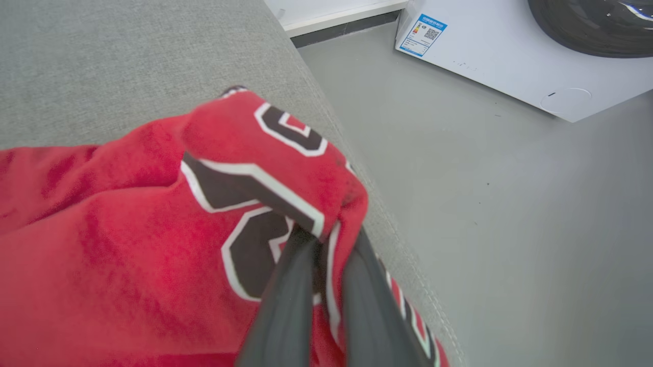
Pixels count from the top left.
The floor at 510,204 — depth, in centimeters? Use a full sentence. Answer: The floor at 510,204 lies at roughly 71.0 centimeters from the camera.
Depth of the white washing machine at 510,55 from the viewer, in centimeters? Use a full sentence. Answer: The camera sees the white washing machine at 510,55 at a depth of 67.9 centimeters.
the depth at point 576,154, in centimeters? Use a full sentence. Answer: Point 576,154 appears at a camera distance of 81.3 centimeters.
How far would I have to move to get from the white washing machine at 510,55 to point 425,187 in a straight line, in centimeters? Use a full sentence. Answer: The direct distance between the white washing machine at 510,55 and point 425,187 works out to 44.6 centimeters.
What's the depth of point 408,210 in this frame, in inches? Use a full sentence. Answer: Point 408,210 lies at roughly 24.8 inches from the camera.
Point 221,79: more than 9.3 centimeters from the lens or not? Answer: Yes.
